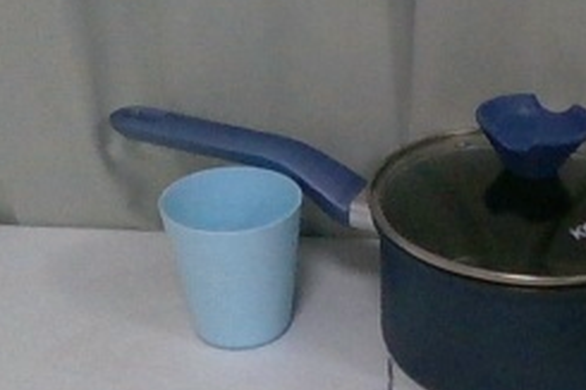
The blue cup at (233,206): how wide?
[A] 9.0 centimetres
[B] 12.7 centimetres
[C] 6.3 centimetres
=> [C]
